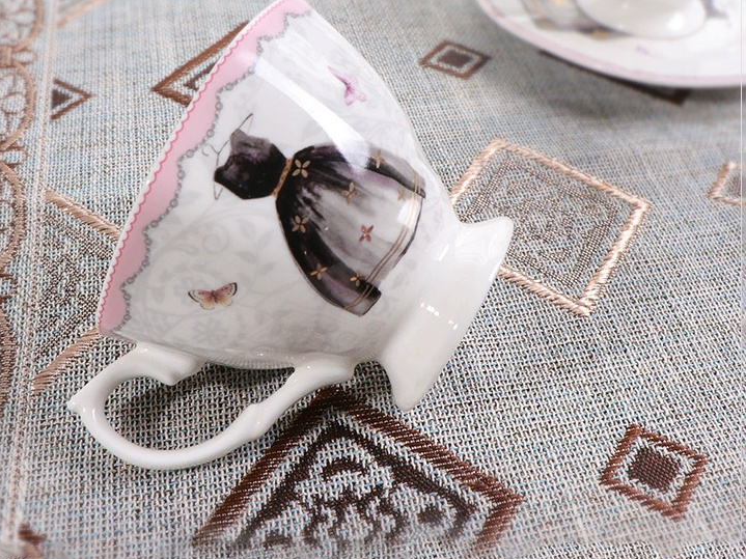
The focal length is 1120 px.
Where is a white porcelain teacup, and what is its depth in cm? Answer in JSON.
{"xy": [289, 240], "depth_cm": 24.4}
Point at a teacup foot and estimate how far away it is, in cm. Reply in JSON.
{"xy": [445, 306], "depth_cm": 26.5}
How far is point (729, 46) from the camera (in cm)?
35.6
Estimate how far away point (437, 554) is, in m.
0.265
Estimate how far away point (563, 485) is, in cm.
27.3
